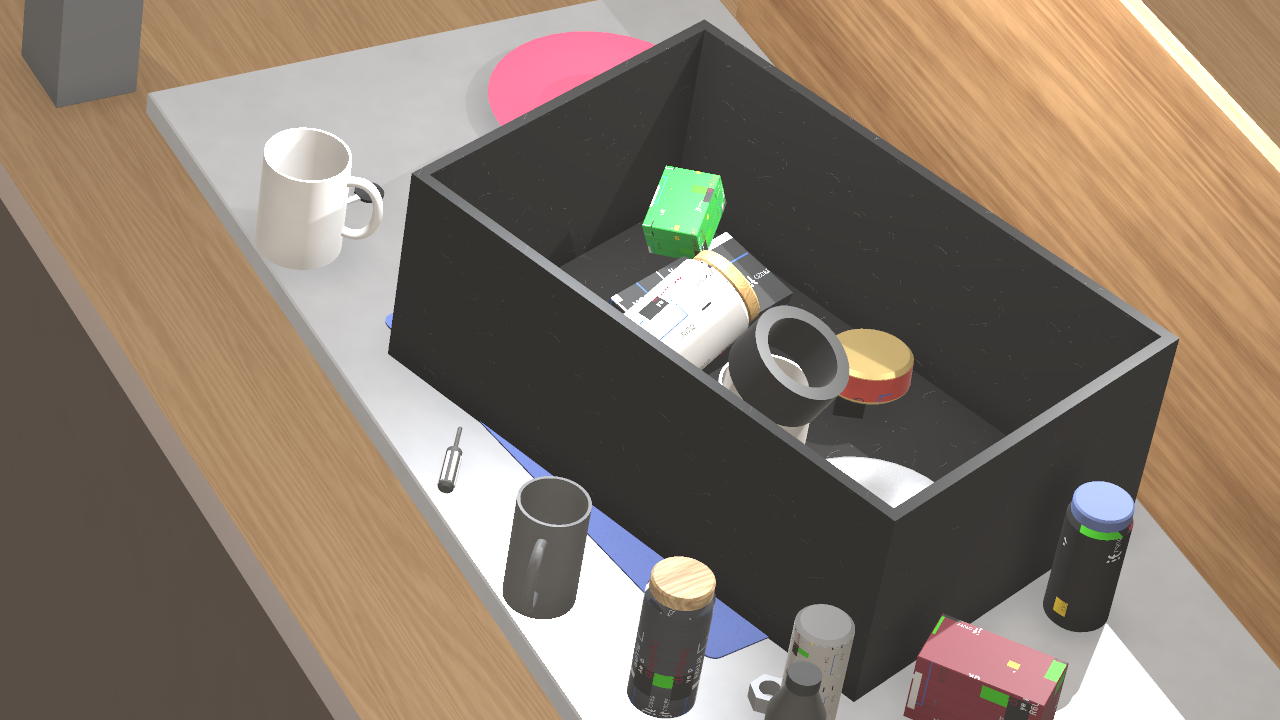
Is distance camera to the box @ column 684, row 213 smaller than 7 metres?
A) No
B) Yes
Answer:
B) Yes
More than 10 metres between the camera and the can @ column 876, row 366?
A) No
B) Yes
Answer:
A) No
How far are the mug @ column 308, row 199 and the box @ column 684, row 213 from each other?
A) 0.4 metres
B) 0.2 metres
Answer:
A) 0.4 metres
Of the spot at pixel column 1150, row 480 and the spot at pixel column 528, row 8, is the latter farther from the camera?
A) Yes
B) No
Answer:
A) Yes
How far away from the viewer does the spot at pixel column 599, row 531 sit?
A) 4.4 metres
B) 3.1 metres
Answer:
A) 4.4 metres
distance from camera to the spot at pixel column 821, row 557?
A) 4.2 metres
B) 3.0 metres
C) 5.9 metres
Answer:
A) 4.2 metres
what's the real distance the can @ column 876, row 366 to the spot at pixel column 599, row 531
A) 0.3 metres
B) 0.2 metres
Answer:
A) 0.3 metres
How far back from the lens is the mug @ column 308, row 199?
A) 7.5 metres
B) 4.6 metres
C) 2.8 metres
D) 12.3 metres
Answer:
B) 4.6 metres
